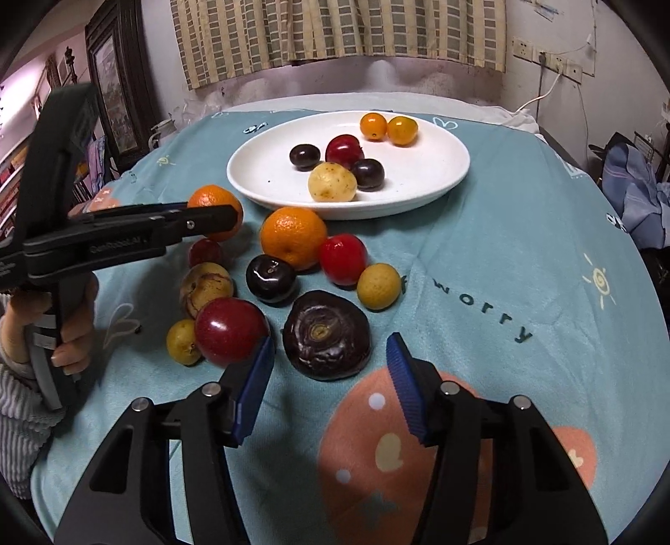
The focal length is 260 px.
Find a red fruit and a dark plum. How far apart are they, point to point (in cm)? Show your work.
Red fruit: at (344, 259), depth ≈ 15.3 cm
Dark plum: at (271, 279), depth ≈ 14.7 cm
Difference across the image ≈ 4.4 cm
Depth difference = 15.3 - 14.7 = 0.6 cm
Total distance = √(difference across the image² + depth difference²) = √(4.4² + 0.6²) = 4.4 cm
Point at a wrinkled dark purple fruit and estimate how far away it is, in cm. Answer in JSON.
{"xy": [327, 346], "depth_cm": 11.7}
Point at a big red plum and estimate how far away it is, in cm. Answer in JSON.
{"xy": [230, 332], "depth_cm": 11.5}
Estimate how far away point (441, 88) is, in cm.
76.9
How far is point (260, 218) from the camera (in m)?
0.223
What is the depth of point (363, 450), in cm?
9.7
